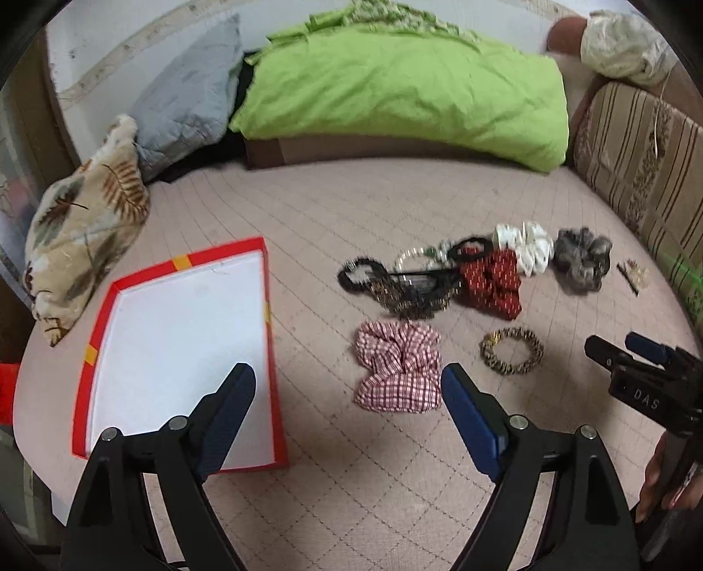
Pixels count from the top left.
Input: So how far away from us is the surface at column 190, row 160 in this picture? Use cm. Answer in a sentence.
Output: In camera coordinates, the surface at column 190, row 160 has a depth of 52.9 cm.
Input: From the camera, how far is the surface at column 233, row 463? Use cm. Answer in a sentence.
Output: From where the picture was taken, the surface at column 233, row 463 is about 17.7 cm away.
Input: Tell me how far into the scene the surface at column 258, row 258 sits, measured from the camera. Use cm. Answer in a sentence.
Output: The image puts the surface at column 258, row 258 at a depth of 33.4 cm.
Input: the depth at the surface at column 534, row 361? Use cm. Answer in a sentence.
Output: The scene depth at the surface at column 534, row 361 is 22.0 cm.
